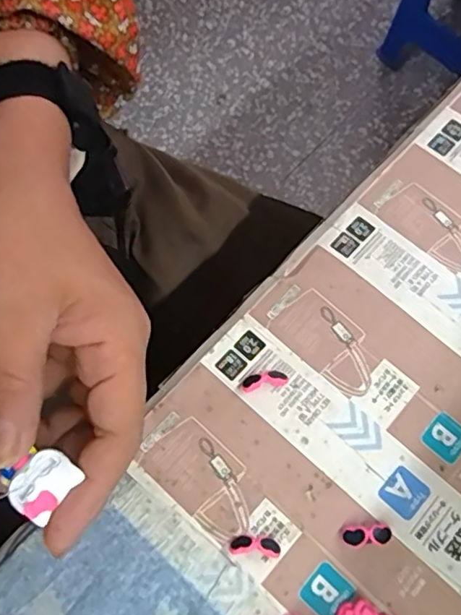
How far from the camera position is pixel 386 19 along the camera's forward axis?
140.4 centimetres

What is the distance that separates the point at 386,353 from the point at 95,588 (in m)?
0.183

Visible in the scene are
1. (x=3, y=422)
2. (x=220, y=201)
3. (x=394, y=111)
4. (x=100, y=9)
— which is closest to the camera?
(x=3, y=422)

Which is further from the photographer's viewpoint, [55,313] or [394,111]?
[394,111]

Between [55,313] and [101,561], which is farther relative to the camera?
[101,561]

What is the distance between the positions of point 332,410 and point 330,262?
84 mm

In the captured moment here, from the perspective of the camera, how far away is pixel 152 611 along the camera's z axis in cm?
26.0

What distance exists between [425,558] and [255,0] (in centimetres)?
144.7

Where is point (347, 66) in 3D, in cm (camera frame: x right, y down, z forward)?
(27.3, -55.6, 134.0)

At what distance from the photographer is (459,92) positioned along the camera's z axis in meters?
0.372

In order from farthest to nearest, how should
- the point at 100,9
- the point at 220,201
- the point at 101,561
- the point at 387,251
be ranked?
the point at 220,201, the point at 387,251, the point at 100,9, the point at 101,561

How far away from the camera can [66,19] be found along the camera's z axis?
0.916ft

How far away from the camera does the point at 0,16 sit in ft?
0.892

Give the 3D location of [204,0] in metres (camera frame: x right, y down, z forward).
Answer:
(-0.061, -0.747, 1.424)

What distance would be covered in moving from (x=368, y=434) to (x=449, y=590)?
0.258ft

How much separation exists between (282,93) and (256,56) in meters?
0.121

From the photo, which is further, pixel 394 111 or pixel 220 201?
pixel 394 111

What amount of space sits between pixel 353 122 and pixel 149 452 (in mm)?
1132

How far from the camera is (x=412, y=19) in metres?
1.201

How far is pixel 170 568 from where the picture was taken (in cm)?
26.7

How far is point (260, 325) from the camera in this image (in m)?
0.311

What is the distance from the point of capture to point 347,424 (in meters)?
0.292

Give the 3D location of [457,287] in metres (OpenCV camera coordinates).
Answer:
(0.127, -0.011, 0.319)
